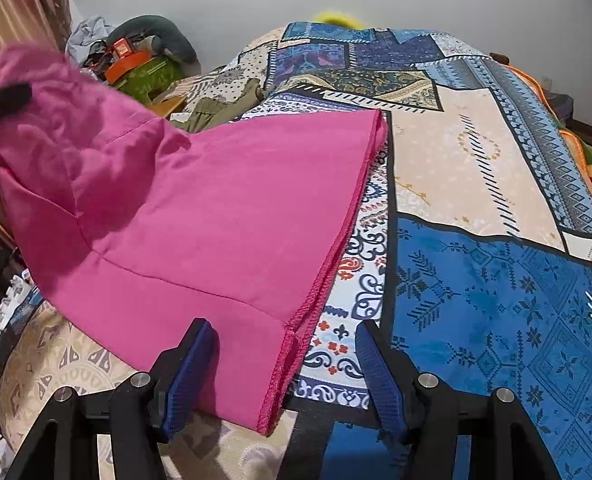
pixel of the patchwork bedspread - (495, 274)
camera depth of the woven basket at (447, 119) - no woven basket in view
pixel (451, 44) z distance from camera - 42.1 centimetres
